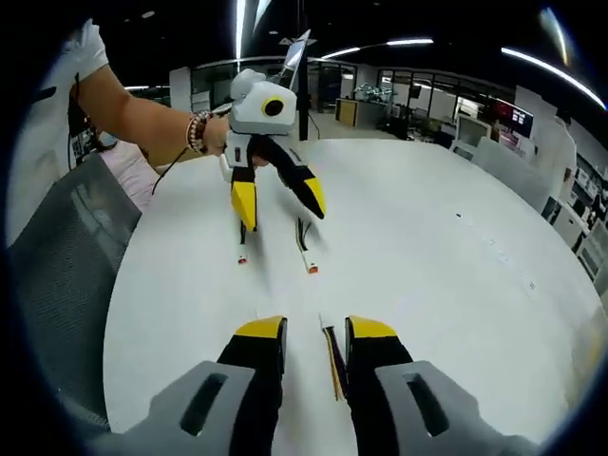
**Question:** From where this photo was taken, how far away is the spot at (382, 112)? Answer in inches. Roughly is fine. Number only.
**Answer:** 170

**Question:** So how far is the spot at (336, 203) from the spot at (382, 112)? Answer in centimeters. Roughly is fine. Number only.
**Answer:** 532

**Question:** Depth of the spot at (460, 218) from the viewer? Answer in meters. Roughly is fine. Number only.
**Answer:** 0.31

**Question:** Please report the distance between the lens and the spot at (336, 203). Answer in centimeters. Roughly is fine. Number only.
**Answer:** 32

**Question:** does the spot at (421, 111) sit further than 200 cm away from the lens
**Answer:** yep

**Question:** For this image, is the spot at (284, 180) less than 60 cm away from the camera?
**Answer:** yep

